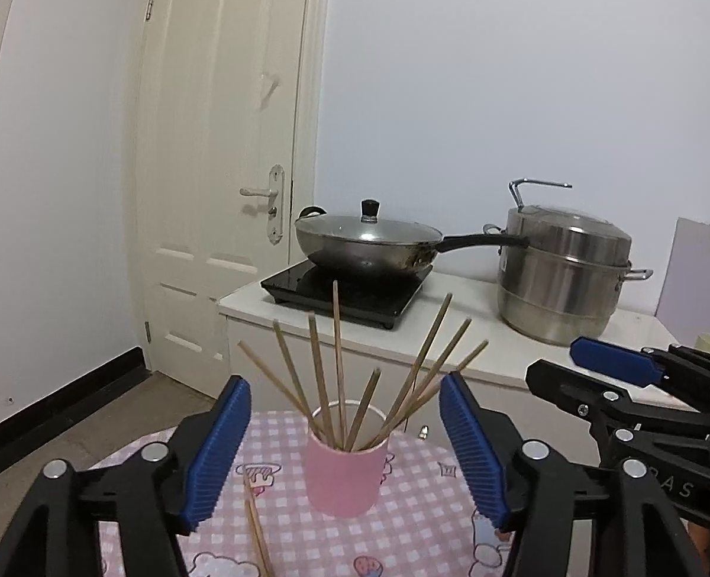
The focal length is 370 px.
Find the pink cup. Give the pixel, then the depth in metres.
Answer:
(346, 473), 0.310 metres

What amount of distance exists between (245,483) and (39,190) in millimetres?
1413

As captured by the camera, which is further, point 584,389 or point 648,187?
point 648,187

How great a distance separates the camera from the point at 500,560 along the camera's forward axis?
0.909 ft

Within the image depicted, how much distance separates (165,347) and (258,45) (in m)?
1.378

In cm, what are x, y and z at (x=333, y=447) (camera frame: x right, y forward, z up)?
(-1.9, 31.6, -14.7)

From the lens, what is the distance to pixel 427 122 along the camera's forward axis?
898 mm

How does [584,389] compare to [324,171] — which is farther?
[324,171]

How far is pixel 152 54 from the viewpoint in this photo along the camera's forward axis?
3.750ft

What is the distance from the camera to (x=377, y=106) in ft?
3.052

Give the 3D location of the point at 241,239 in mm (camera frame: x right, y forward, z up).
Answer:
(-397, 1229, 170)

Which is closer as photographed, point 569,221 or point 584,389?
point 584,389

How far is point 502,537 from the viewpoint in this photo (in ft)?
1.001

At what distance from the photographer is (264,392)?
694 millimetres

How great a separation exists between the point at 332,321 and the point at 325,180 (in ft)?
1.795

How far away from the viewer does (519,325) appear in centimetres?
65.7

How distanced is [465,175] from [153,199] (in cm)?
122.5

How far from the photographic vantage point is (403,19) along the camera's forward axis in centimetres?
82.1

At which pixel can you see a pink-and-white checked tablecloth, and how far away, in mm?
(402, 573), 271 mm
